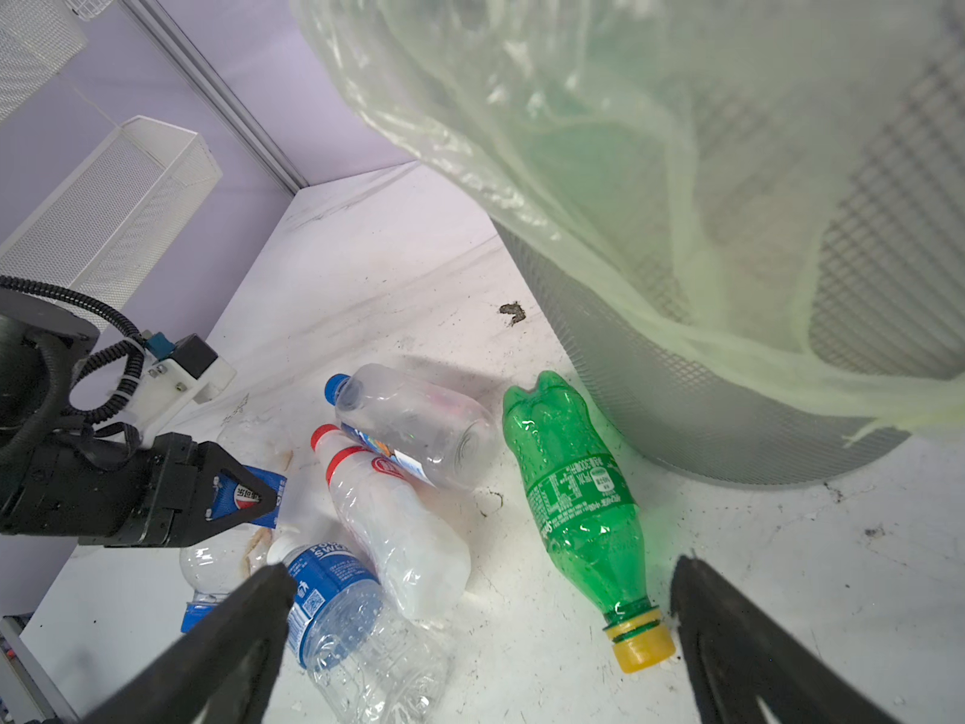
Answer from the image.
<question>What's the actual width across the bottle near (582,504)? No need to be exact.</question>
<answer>6 centimetres</answer>
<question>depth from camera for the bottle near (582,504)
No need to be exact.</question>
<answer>23 centimetres</answer>
